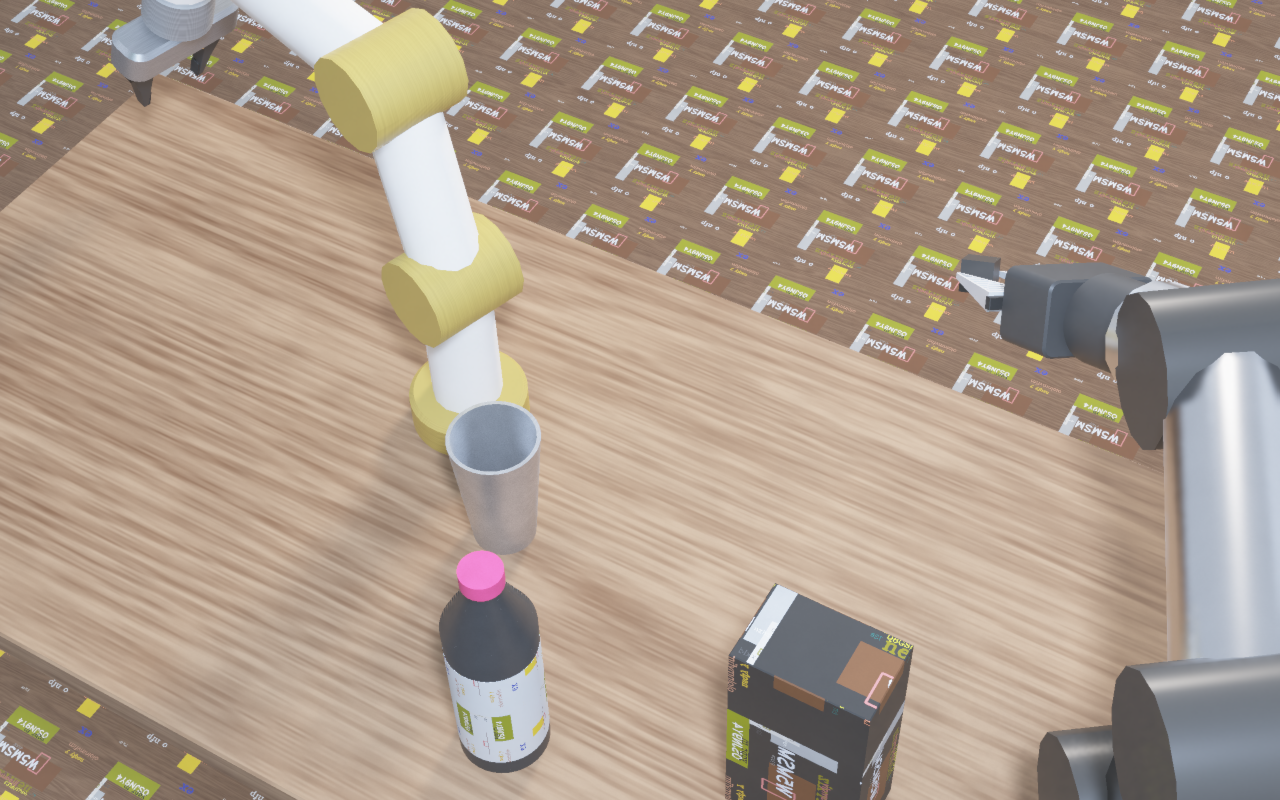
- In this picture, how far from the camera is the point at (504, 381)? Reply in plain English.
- The scene depth at the point at (504, 381) is 1.50 m.
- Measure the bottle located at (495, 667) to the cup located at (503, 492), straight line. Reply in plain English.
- The distance of the bottle located at (495, 667) from the cup located at (503, 492) is about 0.19 m.
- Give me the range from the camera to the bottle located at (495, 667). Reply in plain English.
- Measured from the camera, the bottle located at (495, 667) is 1.20 m away.
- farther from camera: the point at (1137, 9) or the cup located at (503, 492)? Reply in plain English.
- Looking at the point at (1137, 9) and the cup located at (503, 492), the one further back is the point at (1137, 9).
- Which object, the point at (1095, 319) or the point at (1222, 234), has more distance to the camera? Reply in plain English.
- Of the point at (1095, 319) and the point at (1222, 234), the more distant from the viewpoint is the point at (1222, 234).
